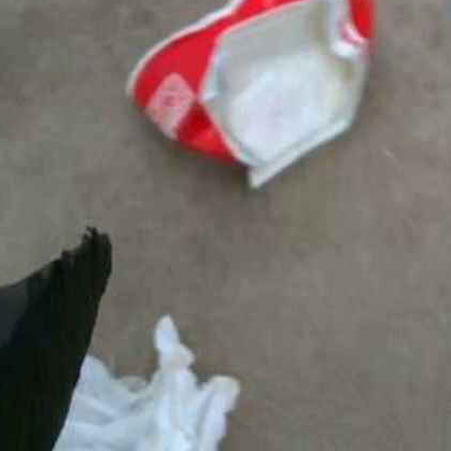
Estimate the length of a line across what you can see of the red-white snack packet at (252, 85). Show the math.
Actual size ≈ 13.2 cm
Edges: (174, 138), (373, 6)
Apparent size = √((373 − 174)² + (138 − 6)²) = 239 px
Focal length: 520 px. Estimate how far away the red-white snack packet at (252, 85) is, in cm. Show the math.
Depth = focal length × actual size / apparent size = 520 × 13.2 / 239 = 28.7 cm
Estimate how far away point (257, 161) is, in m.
0.297
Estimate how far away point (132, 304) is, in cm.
30.2
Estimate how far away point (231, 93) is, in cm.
29.5
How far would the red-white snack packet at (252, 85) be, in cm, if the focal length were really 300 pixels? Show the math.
Depth = focal length × actual size / apparent size = 300 × 13.2 / 239 = 16.6 cm
